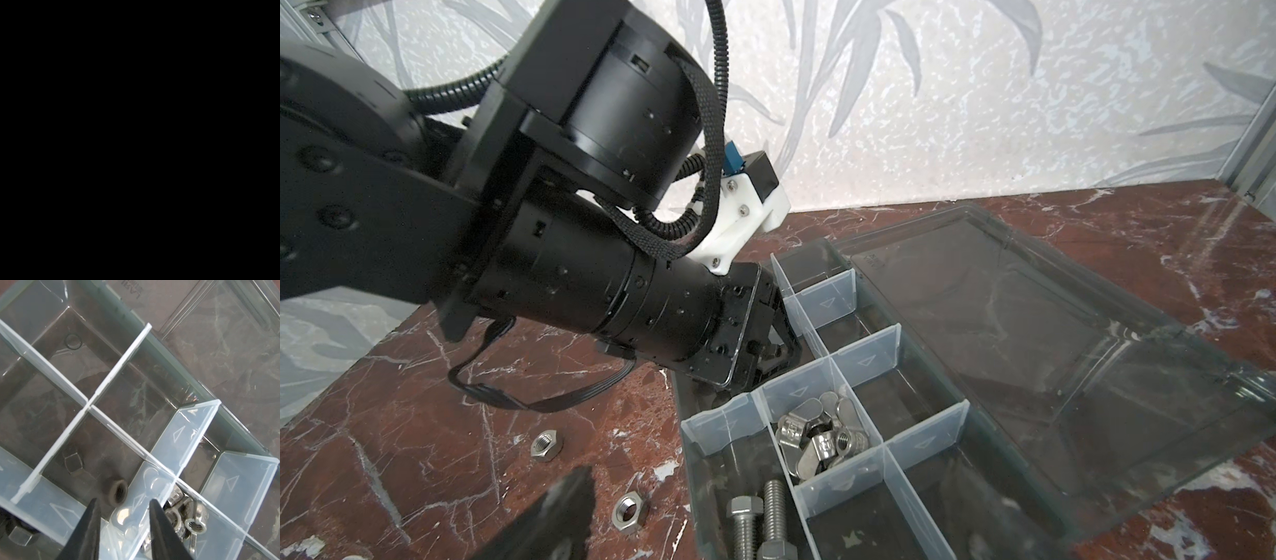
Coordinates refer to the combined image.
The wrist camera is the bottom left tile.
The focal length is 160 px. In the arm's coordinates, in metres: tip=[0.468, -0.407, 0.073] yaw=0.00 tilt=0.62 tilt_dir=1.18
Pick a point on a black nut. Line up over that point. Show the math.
Black nut: pixel (118, 492)
Spot straight below the gripper: (109, 483)
Offset right in the picture: about 0.009 m
Offset up in the picture: about -0.008 m
Picture right, in the arm's axes = (cos(yaw), sin(yaw)) = (cos(0.00), sin(0.00)) = (1.000, 0.000)
Picture up, in the arm's axes = (-sin(yaw), cos(yaw)) = (0.000, 1.000)
Move = offset right * picture right + offset up * picture up = 0.009 * (1.000, 0.000) + (-0.008) * (0.000, 1.000) = (0.009, -0.008) m
New position = tip + move = (0.468, -0.407) + (0.009, -0.008) = (0.477, -0.415) m
Length of the move = sqrt(0.009^2 + (-0.008)^2) = 0.012 m
Lined up before the move (within 0.02 m)? 0.012 < 0.02, so yes
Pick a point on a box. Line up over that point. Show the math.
Box: pixel (243, 435)
Spot straight below the gripper: (109, 483)
Offset right in the picture: about 0.110 m
Offset up in the picture: about 0.041 m
Picture right, in the arm's axes = (cos(yaw), sin(yaw)) = (cos(0.00), sin(0.00)) = (1.000, 0.000)
Picture up, in the arm's axes = (-sin(yaw), cos(yaw)) = (0.000, 1.000)
Move = offset right * picture right + offset up * picture up = 0.110 * (1.000, 0.000) + 0.041 * (0.000, 1.000) = (0.110, 0.041) m
New position = tip + move = (0.468, -0.407) + (0.110, 0.041) = (0.578, -0.366) m
Length of the move = sqrt(0.110^2 + 0.041^2) = 0.117 m
Lined up before the move (within 0.02 m)? 0.117 >= 0.02, so no
